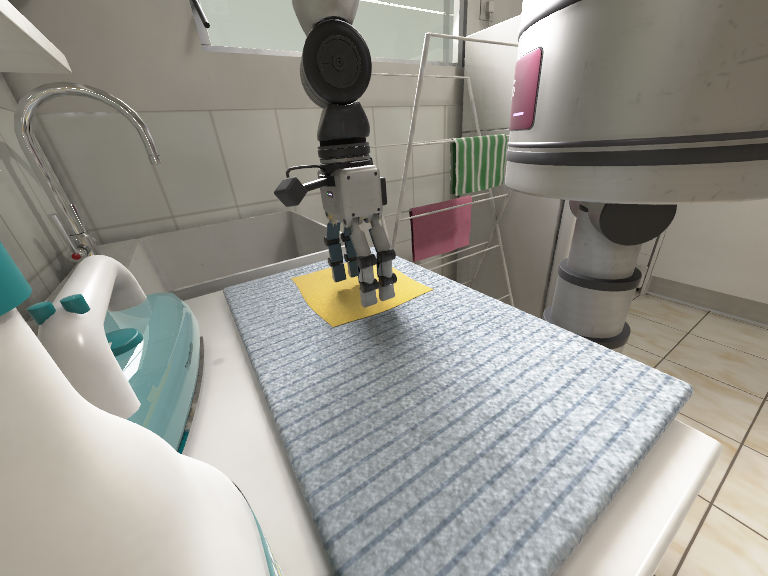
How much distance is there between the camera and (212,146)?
97.8 cm

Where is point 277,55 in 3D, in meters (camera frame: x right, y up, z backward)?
(-0.358, 0.782, -1.009)

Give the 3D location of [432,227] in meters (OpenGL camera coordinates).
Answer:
(0.201, 0.251, -1.245)

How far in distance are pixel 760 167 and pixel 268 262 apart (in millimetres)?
1188

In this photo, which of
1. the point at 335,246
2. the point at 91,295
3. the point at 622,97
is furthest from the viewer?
the point at 335,246

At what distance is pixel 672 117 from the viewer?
299 millimetres

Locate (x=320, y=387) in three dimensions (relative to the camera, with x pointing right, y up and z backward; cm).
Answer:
(-6.2, -9.8, -29.4)

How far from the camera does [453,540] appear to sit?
17.6cm

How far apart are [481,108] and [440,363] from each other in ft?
4.613

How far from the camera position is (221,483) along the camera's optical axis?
0.109 meters

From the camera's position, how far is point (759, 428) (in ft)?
3.705

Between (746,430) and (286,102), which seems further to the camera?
(746,430)

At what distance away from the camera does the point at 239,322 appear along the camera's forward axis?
41.7 centimetres

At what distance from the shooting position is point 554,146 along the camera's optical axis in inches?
14.81

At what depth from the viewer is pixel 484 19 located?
136.4 cm

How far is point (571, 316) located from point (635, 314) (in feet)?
5.850

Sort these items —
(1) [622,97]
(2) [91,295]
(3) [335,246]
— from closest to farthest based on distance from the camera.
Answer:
(2) [91,295] → (1) [622,97] → (3) [335,246]

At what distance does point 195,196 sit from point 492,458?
1.136 metres

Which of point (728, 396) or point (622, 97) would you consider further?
point (728, 396)

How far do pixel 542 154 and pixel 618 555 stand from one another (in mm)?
403

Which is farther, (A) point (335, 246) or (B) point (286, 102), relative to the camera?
(B) point (286, 102)

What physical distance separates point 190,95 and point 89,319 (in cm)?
100.0

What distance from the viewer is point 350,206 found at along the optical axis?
351 mm
